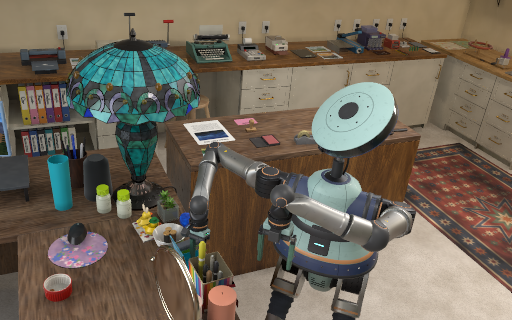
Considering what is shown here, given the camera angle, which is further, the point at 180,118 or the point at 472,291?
the point at 180,118

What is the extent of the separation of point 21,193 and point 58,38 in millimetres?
2035

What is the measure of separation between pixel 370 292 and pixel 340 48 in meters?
2.471

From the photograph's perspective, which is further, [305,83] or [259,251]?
[305,83]

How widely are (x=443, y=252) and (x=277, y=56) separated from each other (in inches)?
80.82

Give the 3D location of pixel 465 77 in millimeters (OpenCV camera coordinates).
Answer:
(2027, -798, 4733)

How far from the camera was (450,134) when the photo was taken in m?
5.016

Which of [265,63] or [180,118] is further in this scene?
[180,118]

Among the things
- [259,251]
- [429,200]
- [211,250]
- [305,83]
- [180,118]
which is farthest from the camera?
[180,118]

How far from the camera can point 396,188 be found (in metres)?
3.135

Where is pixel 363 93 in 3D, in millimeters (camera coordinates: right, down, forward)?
(345, -214, 1572)

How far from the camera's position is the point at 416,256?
10.597 feet

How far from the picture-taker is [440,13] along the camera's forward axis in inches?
204.67

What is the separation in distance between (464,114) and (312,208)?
4.001 metres

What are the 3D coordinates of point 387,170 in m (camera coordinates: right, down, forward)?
(0.812, 0.065, 3.020)

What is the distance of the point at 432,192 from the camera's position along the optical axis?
396.2cm

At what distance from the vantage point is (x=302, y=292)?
285.2 centimetres

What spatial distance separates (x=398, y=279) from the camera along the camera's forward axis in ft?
9.902

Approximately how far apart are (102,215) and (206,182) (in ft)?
1.864

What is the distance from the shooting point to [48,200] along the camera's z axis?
7.004 feet

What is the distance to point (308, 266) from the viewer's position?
1.720 meters

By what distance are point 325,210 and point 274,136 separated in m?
1.471

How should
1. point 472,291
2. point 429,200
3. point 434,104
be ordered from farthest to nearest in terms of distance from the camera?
1. point 434,104
2. point 429,200
3. point 472,291
